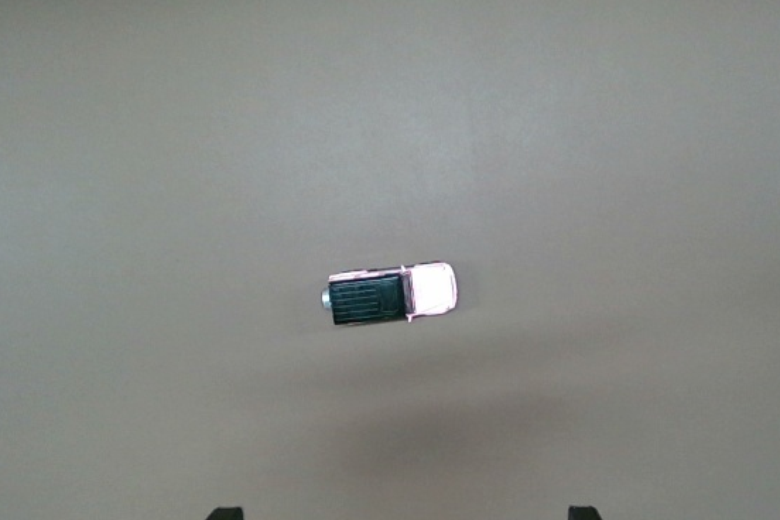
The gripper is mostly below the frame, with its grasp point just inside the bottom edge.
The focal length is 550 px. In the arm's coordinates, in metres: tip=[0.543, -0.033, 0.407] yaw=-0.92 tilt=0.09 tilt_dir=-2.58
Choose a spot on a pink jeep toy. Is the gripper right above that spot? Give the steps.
Pink jeep toy: pixel (392, 296)
Where the gripper would land: (434, 306)
Error right in the picture ≈ -0.041 m
Error up in the picture ≈ 0.014 m
Picture right, in the arm's axes = (cos(yaw), sin(yaw)) = (cos(-0.92), sin(-0.92)) = (0.606, -0.796)
Picture up, in the arm's axes = (-sin(yaw), cos(yaw)) = (0.796, 0.606)
Move = error right * picture right + error up * picture up = -0.041 * (0.606, -0.796) + 0.014 * (0.796, 0.606) = (-0.014, 0.041) m
Target = tip + move = (0.543, -0.033) + (-0.014, 0.041) = (0.529, 0.008) m
Length of the move = sqrt((-0.014)^2 + 0.041^2) = 0.043 m
Lined up (within 0.02 m)? 0.043 >= 0.02, so no
